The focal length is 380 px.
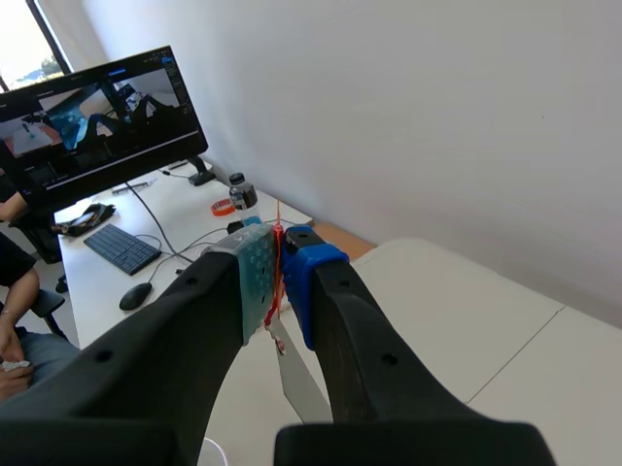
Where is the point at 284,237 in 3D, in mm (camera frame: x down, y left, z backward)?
(2, 11, -124)

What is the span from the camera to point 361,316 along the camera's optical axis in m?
0.077

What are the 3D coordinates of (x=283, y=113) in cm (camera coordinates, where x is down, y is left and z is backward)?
(-33.0, 9.4, -106.6)

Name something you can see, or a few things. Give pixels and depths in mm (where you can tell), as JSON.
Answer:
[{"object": "plate", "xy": [211, 456]}, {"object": "monitor", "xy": [101, 101], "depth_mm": 1190}, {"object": "handle", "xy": [278, 253], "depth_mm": 128}]

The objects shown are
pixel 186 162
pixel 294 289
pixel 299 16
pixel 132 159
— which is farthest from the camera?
pixel 186 162

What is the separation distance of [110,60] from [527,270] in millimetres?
2762

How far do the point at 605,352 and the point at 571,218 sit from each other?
215 millimetres

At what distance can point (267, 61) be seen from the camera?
1002 mm

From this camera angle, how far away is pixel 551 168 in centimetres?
54.1

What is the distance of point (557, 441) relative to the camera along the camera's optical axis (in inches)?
13.75

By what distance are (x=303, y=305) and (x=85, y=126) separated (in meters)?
1.350

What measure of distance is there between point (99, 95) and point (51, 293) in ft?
2.226

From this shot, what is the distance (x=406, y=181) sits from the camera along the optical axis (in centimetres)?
79.4

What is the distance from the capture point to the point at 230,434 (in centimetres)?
41.9

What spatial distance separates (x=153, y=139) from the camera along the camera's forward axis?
4.259 feet

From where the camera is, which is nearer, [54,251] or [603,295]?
[603,295]

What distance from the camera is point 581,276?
578 mm

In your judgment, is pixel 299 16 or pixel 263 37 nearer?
pixel 299 16
